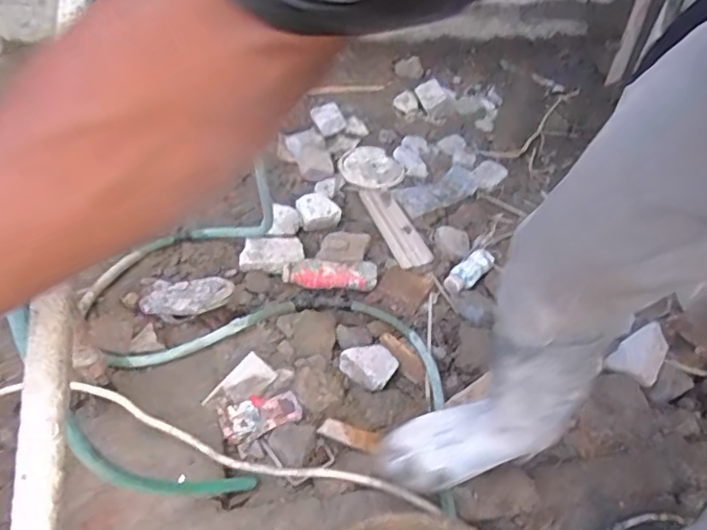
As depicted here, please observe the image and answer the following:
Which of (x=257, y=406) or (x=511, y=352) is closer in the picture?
(x=511, y=352)

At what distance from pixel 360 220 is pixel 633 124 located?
0.954 meters

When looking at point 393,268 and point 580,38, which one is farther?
point 580,38

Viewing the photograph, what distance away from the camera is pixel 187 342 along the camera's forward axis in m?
1.083

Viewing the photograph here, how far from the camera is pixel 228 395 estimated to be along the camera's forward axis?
1018 mm

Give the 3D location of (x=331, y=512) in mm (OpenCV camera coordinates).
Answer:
(-32, 365, 872)

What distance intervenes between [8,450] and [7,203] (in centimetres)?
84.5

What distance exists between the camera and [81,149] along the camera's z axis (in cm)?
25.9

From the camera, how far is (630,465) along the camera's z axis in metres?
0.961

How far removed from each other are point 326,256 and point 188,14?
3.217ft

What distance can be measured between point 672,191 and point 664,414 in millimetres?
758

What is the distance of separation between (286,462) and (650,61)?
750 millimetres

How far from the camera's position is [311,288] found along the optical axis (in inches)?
47.45

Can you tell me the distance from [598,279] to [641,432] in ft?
2.262

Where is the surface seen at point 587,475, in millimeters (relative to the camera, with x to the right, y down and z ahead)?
(388, 349, 948)

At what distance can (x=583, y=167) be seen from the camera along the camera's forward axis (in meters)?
0.483

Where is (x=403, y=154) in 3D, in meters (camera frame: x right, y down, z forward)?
(0.138, -0.299, 1.582)

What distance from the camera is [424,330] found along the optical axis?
1.146m

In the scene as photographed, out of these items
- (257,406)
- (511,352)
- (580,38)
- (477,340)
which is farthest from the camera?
(580,38)

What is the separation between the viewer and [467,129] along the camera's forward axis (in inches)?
67.49

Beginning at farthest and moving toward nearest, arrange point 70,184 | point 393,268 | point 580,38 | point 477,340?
1. point 580,38
2. point 393,268
3. point 477,340
4. point 70,184

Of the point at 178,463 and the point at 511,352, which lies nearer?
the point at 511,352

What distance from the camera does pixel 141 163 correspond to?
265mm
